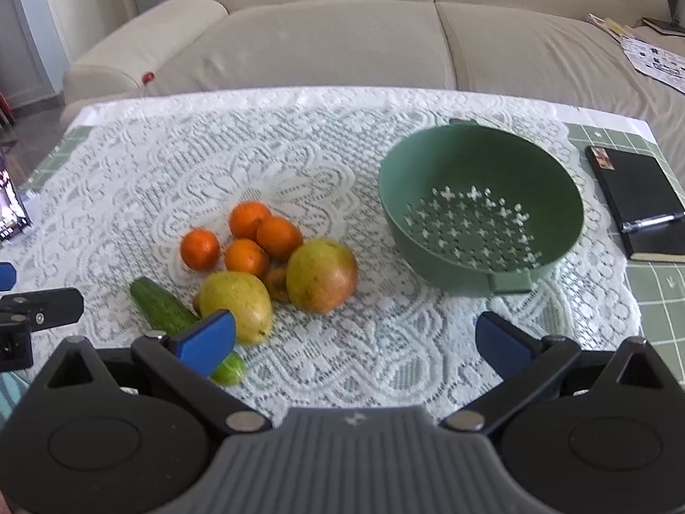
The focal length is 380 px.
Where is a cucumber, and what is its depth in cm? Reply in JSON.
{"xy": [163, 313], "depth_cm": 30.3}
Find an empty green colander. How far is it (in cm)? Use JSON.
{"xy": [482, 208], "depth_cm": 42.0}
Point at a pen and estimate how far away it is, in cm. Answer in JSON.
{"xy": [654, 222], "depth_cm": 36.6}
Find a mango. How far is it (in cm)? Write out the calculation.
Position in the image: (321, 275)
Opposite edges: (304, 311), (337, 241)
Size in pixels = sqrt((337 - 304)^2 + (311 - 241)^2) = 77 px
True size ≈ 6.6 cm
Depth = focal length * true size / size in pixels = 380 * 6.6 / 77 = 32.6 cm
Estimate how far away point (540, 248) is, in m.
0.360
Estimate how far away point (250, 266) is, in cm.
34.0
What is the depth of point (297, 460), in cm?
4.6
